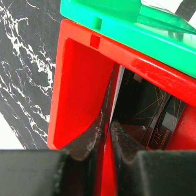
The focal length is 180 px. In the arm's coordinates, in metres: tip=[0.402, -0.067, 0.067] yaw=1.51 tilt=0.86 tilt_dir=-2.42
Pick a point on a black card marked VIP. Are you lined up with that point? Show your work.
Black card marked VIP: pixel (163, 124)
Going straight down, the gripper lands at: (125, 111)
Error right in the image ~ 0.034 m
Error up in the image ~ -0.009 m
Image right, in the arm's axes = (cos(yaw), sin(yaw)) = (cos(1.51), sin(1.51)) = (0.061, 0.998)
Image up, in the arm's axes = (-sin(yaw), cos(yaw)) = (-0.998, 0.061)
Move = error right * image right + error up * image up = 0.034 * (0.061, 0.998) + (-0.009) * (-0.998, 0.061) = (0.011, 0.033) m
Target = tip + move = (0.402, -0.067) + (0.011, 0.033) = (0.413, -0.034) m
Length of the move = sqrt(0.011**2 + 0.033**2) = 0.035 m
Lined up (within 0.02 m)? 0.035 >= 0.02, so no
